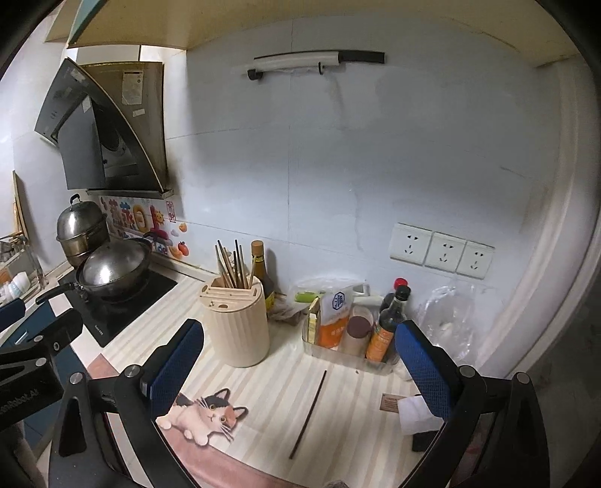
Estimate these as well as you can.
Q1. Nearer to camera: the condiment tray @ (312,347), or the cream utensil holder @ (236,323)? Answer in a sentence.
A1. Looking at the condiment tray @ (312,347) and the cream utensil holder @ (236,323), the camera sits closer to the cream utensil holder.

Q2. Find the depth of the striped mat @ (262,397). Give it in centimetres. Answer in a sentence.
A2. The depth of the striped mat @ (262,397) is 45.2 centimeters.

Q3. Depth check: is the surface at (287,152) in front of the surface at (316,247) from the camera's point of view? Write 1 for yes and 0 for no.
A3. 1

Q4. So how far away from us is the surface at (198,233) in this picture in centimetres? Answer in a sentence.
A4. Looking through the camera, the surface at (198,233) is about 72.7 centimeters away.

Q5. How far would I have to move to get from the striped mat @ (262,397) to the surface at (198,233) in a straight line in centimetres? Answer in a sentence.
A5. A straight line from the striped mat @ (262,397) to the surface at (198,233) would be 54.4 centimeters long.

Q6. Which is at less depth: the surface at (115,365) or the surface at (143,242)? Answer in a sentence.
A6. In the depth comparison of the surface at (115,365) and the surface at (143,242), the closer one is the surface at (115,365).

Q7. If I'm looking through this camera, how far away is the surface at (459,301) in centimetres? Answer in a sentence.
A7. Relative to the camera, the surface at (459,301) sits at a depth of 40.8 centimeters.

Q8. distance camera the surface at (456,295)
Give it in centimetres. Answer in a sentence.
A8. The depth of the surface at (456,295) is 38.8 centimeters.

